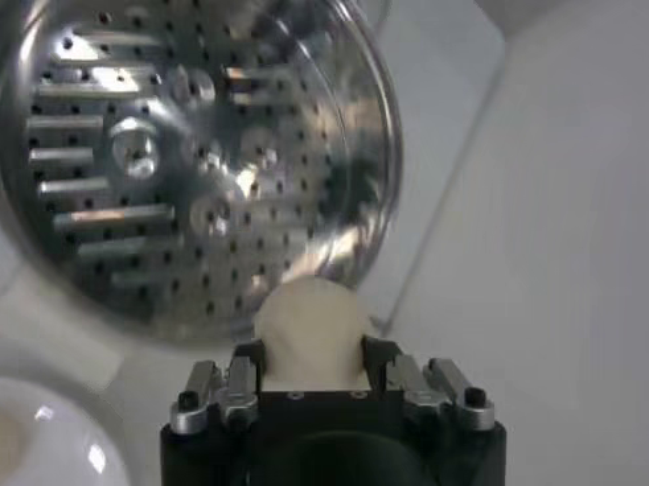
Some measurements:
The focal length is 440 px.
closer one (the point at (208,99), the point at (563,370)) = point at (208,99)
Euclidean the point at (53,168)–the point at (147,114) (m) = 0.080
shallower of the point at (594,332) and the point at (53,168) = point at (53,168)
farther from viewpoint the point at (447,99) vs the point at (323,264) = point at (447,99)
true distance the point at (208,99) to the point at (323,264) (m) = 0.167
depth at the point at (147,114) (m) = 0.330
